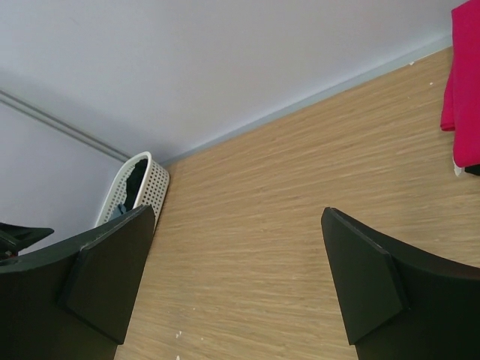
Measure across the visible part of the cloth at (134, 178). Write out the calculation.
True size ≈ 14.8 cm
Endpoints: (125, 207), (141, 159)
Size in pixels = √((141 - 125)² + (207 - 159)²) = 51 px
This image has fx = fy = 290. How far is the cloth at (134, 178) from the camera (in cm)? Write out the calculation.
Distance from the camera = focal length · true size / size in pixels = 290 · 14.8 / 51 = 84.2 cm
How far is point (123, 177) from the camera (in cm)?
90.2
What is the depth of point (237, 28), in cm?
48.5
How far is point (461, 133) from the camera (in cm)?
29.1
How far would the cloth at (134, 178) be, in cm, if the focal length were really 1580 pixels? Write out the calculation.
Distance from the camera = focal length · true size / size in pixels = 1580 · 14.8 / 51 = 458.5 cm
